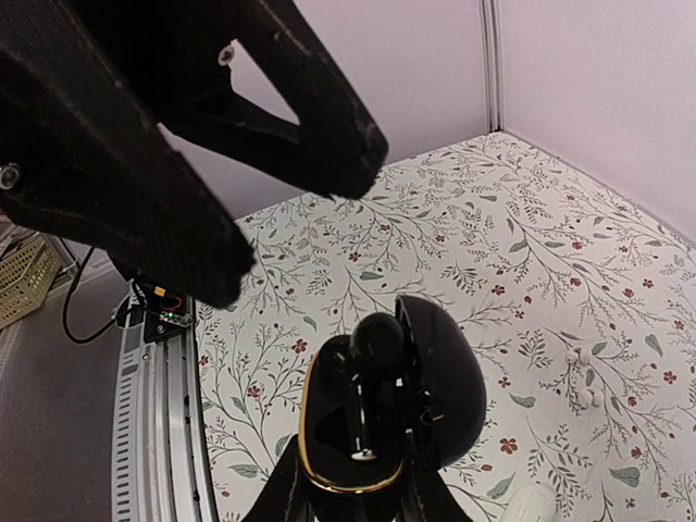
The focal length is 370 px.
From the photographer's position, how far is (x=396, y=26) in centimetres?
63.1

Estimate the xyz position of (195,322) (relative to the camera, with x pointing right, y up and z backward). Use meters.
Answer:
(-0.218, -0.090, -0.492)

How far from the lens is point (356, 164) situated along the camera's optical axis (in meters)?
0.061

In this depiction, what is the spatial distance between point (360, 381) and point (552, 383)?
0.331m

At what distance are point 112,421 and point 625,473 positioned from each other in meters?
0.569

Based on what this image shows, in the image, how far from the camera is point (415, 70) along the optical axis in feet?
2.288

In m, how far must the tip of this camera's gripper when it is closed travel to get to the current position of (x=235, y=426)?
0.316

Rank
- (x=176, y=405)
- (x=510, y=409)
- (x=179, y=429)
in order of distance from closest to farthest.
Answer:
(x=510, y=409) → (x=179, y=429) → (x=176, y=405)

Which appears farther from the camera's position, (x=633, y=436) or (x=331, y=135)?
(x=633, y=436)

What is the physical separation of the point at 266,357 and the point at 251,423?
8.8cm

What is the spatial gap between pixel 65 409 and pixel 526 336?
620 mm

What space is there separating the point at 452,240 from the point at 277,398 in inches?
12.54

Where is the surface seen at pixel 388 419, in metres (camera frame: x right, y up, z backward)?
(0.008, -0.033, -0.071)

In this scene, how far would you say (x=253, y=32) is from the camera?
0.186 feet

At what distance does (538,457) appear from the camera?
0.269m

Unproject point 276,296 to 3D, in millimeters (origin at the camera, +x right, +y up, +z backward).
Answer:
(-99, -51, -501)

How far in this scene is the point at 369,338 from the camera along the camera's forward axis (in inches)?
3.06

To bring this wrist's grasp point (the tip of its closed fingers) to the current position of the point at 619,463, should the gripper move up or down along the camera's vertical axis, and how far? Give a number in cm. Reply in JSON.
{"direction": "down", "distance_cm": 13.2}

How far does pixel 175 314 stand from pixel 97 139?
51.2cm

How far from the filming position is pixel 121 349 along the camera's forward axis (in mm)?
473

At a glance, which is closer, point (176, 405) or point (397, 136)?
point (176, 405)

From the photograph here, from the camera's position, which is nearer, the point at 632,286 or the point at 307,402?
the point at 307,402

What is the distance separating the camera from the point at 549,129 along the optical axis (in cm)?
66.0

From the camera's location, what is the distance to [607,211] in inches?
19.47

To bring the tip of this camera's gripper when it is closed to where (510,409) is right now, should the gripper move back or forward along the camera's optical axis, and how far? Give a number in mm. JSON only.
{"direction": "forward", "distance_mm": 219}

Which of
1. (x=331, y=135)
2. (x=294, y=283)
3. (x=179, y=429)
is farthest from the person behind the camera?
(x=294, y=283)

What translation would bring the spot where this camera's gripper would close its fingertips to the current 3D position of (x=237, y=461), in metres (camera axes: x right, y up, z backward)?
(-0.114, -0.152, -0.231)
